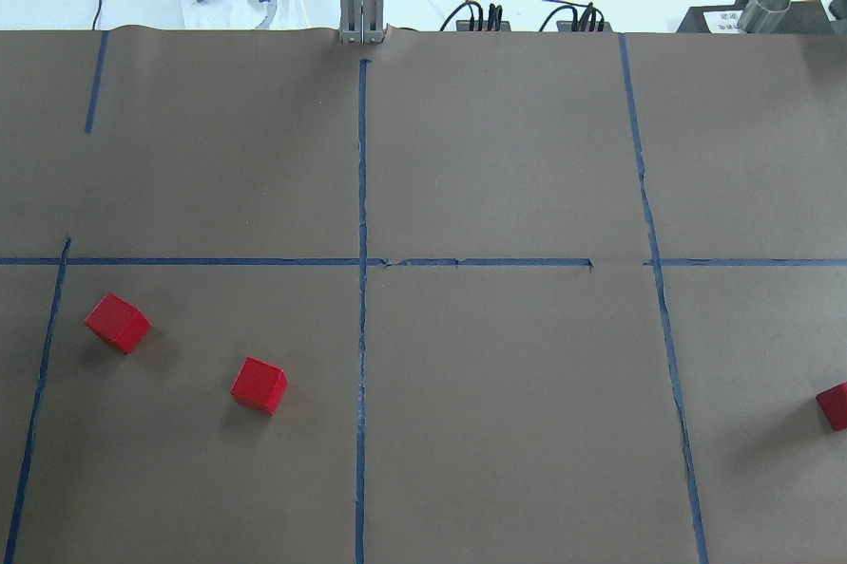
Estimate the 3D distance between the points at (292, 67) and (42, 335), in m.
0.535
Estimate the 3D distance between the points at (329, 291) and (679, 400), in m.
0.465
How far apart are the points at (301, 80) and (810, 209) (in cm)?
75.6
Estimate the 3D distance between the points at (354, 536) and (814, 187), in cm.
80.3
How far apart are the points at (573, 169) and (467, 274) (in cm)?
22.8
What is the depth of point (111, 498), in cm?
78.8
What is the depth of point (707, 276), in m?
0.893
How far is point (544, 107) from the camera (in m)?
0.987
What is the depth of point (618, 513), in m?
0.785
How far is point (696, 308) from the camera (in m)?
0.877
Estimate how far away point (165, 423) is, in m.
0.818
